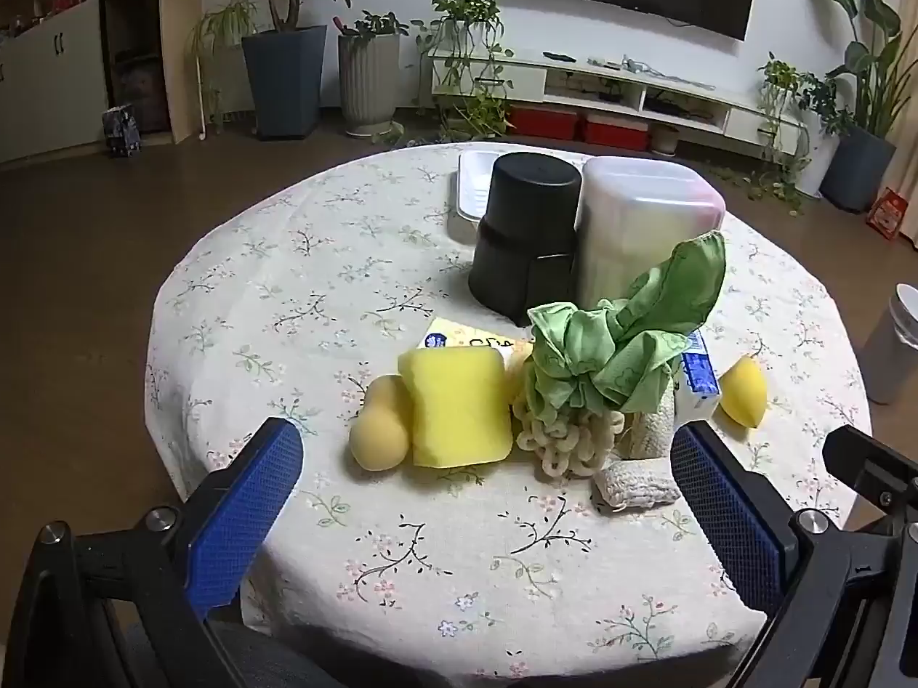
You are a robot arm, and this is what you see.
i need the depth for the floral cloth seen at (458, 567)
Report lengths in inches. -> 7.9 in
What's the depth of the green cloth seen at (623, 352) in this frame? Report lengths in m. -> 0.215 m
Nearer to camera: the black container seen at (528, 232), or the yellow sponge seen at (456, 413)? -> the yellow sponge
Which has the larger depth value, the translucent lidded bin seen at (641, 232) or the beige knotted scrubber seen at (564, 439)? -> the translucent lidded bin
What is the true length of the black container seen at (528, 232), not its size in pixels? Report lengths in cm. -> 13.8 cm
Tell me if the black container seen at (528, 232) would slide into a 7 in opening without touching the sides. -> yes
